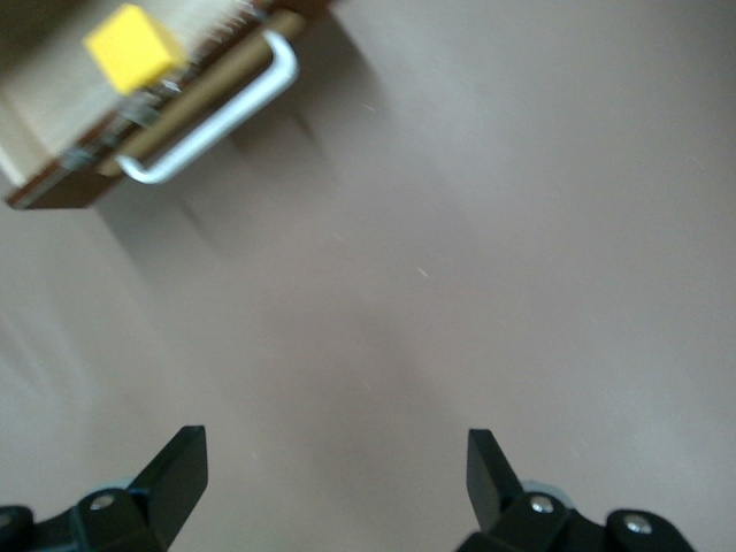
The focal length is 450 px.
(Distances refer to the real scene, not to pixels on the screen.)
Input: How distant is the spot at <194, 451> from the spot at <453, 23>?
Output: 47.8 cm
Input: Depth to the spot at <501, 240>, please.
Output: 48.3 cm
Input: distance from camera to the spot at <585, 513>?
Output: 50.7 cm
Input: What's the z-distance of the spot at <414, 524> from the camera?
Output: 53.5 cm
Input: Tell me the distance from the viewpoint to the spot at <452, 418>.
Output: 51.4 cm
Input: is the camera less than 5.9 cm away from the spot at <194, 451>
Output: no
